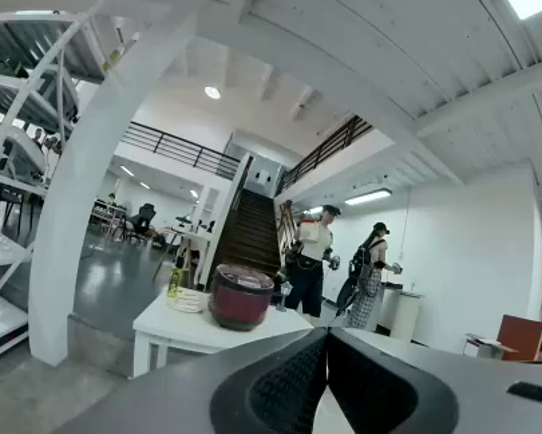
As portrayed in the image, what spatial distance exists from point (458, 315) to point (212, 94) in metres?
8.079

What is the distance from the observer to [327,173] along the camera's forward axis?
3.625m

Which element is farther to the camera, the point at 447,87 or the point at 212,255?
the point at 212,255

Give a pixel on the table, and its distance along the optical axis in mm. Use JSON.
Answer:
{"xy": [170, 327], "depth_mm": 676}

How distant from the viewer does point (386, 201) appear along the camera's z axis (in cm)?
350.1

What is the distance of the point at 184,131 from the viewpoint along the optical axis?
23.266 ft

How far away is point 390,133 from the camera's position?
1831mm

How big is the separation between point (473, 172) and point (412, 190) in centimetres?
109.0

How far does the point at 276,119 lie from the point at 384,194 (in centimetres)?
624.7

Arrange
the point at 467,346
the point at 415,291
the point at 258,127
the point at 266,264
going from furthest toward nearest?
1. the point at 258,127
2. the point at 266,264
3. the point at 415,291
4. the point at 467,346

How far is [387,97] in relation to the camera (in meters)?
1.685

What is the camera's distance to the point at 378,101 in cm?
166.2

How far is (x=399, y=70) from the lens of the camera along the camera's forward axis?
53.12 inches

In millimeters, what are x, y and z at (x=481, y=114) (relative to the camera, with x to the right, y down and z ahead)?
(2000, -1105, 1214)

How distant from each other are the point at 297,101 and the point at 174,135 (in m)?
4.551

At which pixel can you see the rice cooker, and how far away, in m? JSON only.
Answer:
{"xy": [241, 296], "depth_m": 0.742}

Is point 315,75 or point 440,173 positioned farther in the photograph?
point 440,173

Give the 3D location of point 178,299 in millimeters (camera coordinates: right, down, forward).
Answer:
(-426, 358, 871)

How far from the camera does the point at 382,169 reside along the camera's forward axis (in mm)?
2903
